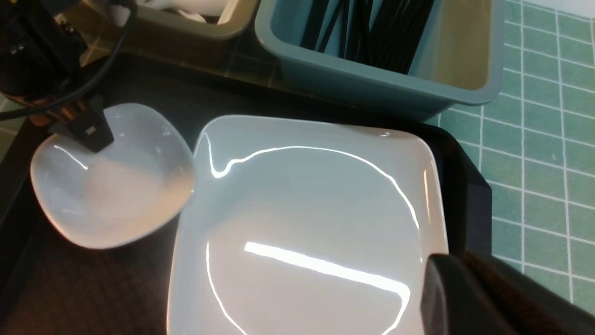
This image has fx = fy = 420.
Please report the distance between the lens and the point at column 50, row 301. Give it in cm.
34.4
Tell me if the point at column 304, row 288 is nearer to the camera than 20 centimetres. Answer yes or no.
No.
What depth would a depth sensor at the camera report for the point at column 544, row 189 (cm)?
45.5
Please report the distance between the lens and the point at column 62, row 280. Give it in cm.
35.2
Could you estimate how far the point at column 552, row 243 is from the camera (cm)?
42.9
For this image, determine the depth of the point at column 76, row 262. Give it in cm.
35.9
